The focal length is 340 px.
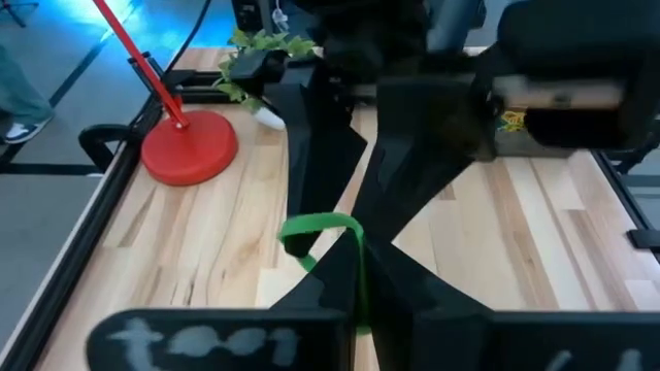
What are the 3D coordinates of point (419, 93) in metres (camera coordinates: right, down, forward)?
(0.030, -0.033, 0.116)

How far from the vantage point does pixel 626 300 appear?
38.7 cm

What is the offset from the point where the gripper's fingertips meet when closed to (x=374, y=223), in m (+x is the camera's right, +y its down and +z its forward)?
(0.007, -0.006, 0.022)

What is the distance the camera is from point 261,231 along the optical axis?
1.494 ft

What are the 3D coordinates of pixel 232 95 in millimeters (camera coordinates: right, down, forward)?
(-147, -139, 493)

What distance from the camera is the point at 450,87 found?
0.112 meters

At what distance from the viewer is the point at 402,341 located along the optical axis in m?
0.065

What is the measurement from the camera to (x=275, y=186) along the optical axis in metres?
0.503

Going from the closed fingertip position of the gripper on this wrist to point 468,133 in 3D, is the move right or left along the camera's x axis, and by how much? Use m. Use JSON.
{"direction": "right", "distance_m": 0.042}

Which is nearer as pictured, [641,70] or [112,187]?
[641,70]

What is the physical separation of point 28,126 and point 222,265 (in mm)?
2171

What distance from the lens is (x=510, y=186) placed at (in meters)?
0.493

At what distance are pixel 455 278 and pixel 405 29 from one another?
1.137ft

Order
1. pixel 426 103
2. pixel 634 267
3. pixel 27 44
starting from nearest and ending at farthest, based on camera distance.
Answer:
1. pixel 426 103
2. pixel 634 267
3. pixel 27 44

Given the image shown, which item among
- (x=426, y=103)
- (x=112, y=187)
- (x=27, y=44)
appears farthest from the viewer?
(x=27, y=44)

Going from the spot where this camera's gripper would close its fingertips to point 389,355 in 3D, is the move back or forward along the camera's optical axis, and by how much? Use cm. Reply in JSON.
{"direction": "back", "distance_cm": 3.4}

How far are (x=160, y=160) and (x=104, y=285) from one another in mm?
191

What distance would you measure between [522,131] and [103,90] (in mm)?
2434

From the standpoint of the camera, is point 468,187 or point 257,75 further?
point 468,187

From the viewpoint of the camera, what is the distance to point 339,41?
14.9 centimetres

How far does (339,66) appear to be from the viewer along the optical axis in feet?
0.504

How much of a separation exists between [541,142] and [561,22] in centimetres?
5.7

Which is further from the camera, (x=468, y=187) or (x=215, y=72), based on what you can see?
(x=215, y=72)

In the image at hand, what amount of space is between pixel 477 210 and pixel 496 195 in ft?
0.141

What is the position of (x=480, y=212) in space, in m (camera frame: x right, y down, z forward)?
(0.207, 0.033, 0.466)

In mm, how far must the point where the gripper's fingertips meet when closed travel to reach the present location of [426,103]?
55

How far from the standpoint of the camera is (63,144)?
1.806 metres
